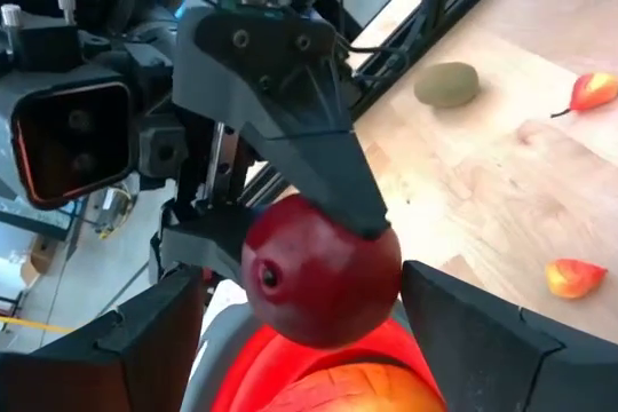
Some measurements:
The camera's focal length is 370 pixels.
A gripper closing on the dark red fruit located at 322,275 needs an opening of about 1.7 inches.
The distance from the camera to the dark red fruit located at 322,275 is 3.6 inches.
